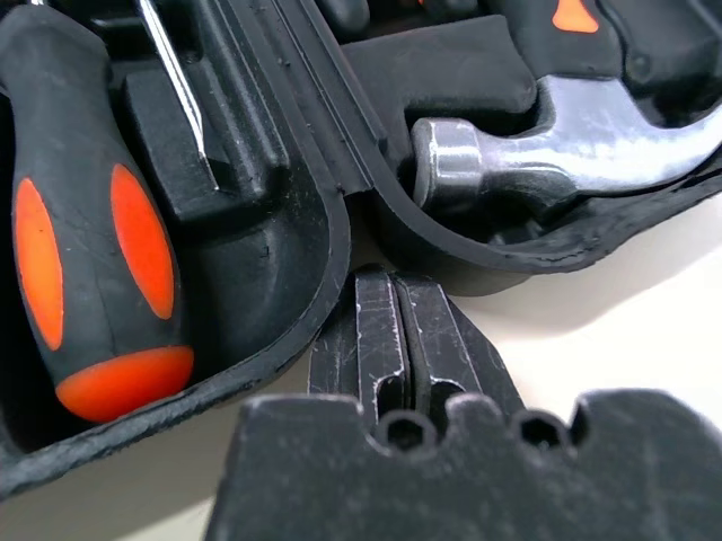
1. Guess how far pixel (337, 486) is from the lens. (in cm)
4.1
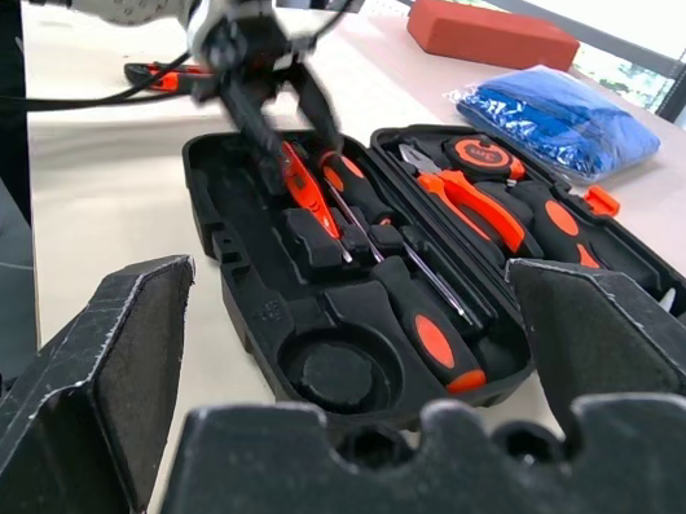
2. Guess how far pixel (97, 455) is from the lens. (in cm)
6.1
